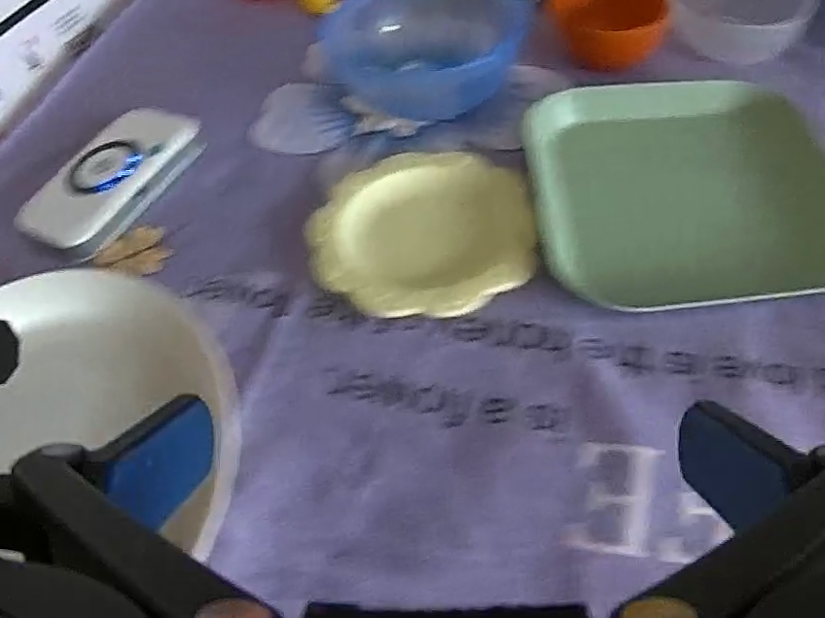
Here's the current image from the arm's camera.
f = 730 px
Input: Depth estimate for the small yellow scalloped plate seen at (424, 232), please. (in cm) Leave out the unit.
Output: 31.1
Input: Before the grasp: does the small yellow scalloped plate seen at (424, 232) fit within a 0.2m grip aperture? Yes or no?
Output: yes
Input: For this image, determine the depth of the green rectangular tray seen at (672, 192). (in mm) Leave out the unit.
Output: 316
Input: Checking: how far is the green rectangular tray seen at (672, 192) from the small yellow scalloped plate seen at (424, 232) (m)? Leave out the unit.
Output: 0.113
